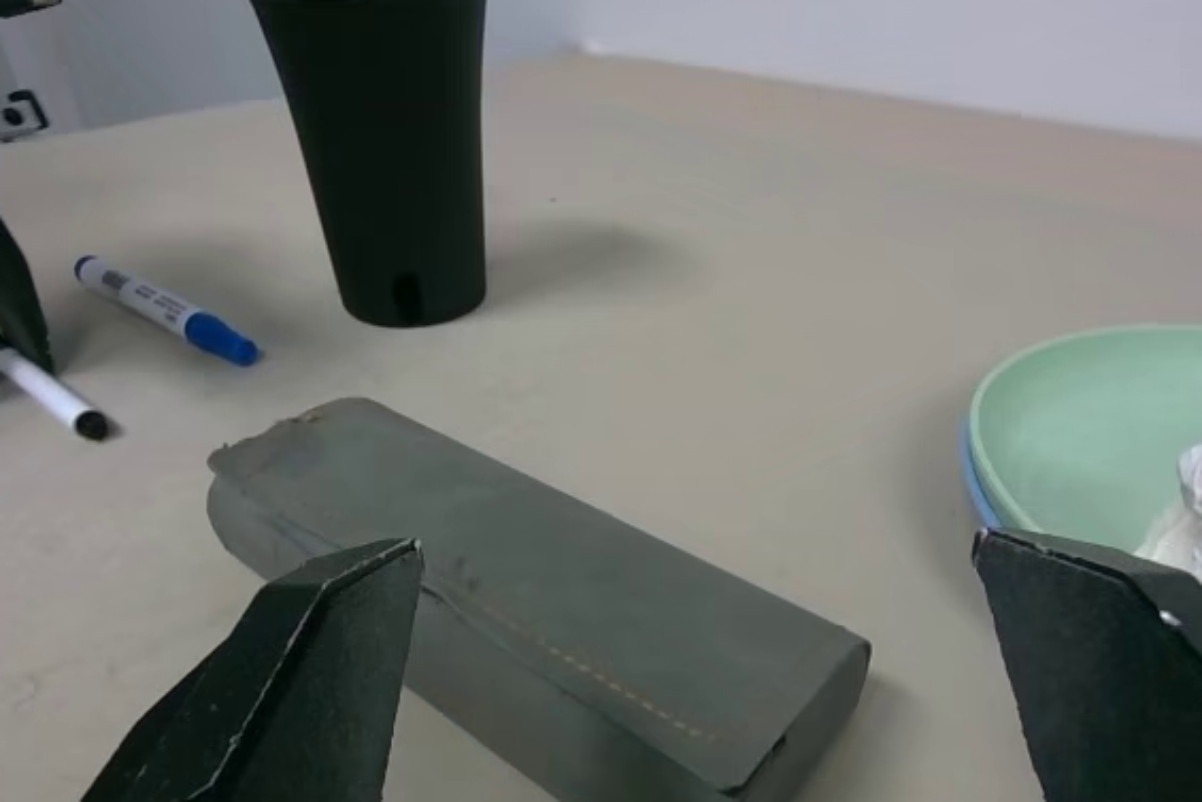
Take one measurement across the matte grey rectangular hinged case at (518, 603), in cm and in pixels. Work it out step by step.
Physical size ≈ 5.3 cm
Edge pixels: (444, 713), (586, 504)
Size in pixels = sqrt((586 - 444)^2 + (713 - 504)^2) = 253 px
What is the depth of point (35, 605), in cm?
20.1
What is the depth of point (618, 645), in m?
0.149
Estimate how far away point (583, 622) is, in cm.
15.4
